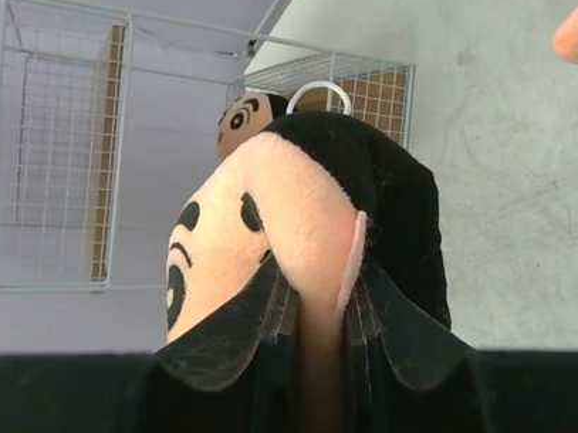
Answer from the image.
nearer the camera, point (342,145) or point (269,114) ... Point (342,145).
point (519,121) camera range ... 36.7 cm.
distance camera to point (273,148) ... 13.9 cm.
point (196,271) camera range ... 15.3 cm.
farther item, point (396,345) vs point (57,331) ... Point (57,331).
